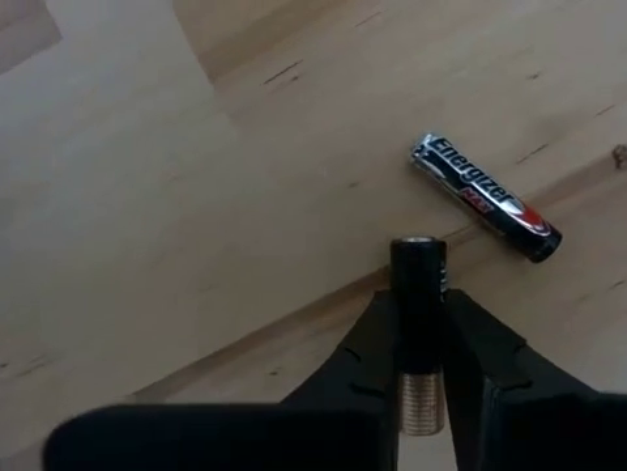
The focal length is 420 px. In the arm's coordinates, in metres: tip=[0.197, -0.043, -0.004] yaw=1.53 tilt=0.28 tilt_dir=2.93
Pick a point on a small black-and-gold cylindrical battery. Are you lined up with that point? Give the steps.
Small black-and-gold cylindrical battery: pixel (418, 314)
Where the gripper would land: (404, 307)
Error right in the image: about 0.001 m
Error up in the image: about 0.002 m
Image right, in the arm's axes = (cos(yaw), sin(yaw)) = (cos(1.53), sin(1.53)) = (0.041, 0.999)
Image up, in the arm's axes = (-sin(yaw), cos(yaw)) = (-0.999, 0.041)
Move = error right * image right + error up * image up = 0.001 * (0.041, 0.999) + 0.002 * (-0.999, 0.041) = (-0.002, 0.001) m
Target = tip + move = (0.197, -0.043) + (-0.002, 0.001) = (0.195, -0.042) m
Distance to move = sqrt((-0.002)^2 + 0.001^2) = 0.002 m
Lined up (within 0.02 m)? 0.002 < 0.02, so yes
